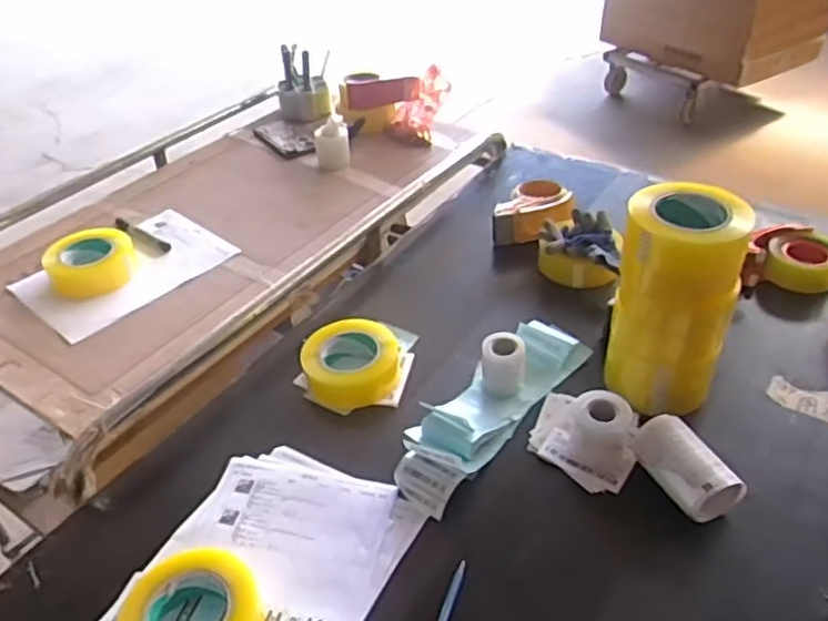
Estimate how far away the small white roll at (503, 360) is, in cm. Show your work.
Endpoints: (503, 331), (503, 397)
Physical size: about 8.8 cm
Apparent size = 397 - 331 = 66 px
Focal length: about 700 px
Depth = focal length * physical size / apparent size = 700 * 8.8 / 66 = 93.3 cm
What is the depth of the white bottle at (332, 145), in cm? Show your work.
Endpoints: (331, 114), (339, 170)
Physical size: about 11.7 cm
Apparent size = sqrt((339 - 331)^2 + (170 - 114)^2) = 57 px
Depth = focal length * physical size / apparent size = 700 * 11.7 / 57 = 143.7 cm
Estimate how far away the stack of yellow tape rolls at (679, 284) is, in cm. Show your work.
Endpoints: (698, 183), (651, 417)
Physical size: about 28.7 cm
Apparent size = sqrt((698 - 651)^2 + (417 - 183)^2) = 239 px
Depth = focal length * physical size / apparent size = 700 * 28.7 / 239 = 84.1 cm
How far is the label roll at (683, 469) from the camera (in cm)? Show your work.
Endpoints: (641, 426), (728, 513)
Physical size: about 13.8 cm
Apparent size = sqrt((728 - 641)^2 + (513 - 426)^2) = 123 px
Depth = focal length * physical size / apparent size = 700 * 13.8 / 123 = 78.5 cm
